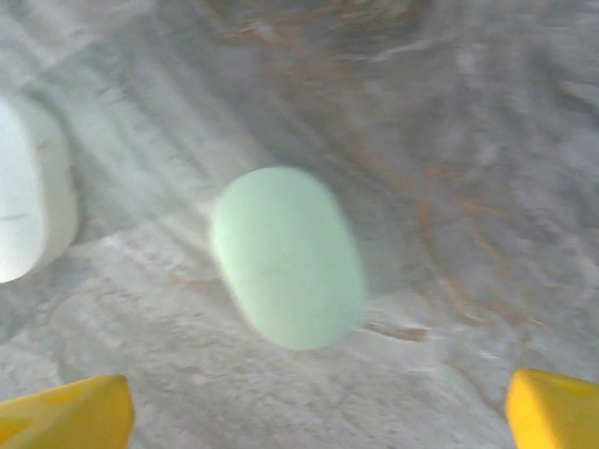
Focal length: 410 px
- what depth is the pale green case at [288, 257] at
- 14.9 centimeters
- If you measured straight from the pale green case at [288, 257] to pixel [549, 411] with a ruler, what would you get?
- 9.3 centimeters
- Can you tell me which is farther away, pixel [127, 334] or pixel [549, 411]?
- Pixel [127, 334]
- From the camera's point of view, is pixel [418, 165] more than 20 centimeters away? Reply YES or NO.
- NO
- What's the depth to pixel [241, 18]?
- 13.5 centimeters
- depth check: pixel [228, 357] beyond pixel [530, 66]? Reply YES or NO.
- YES
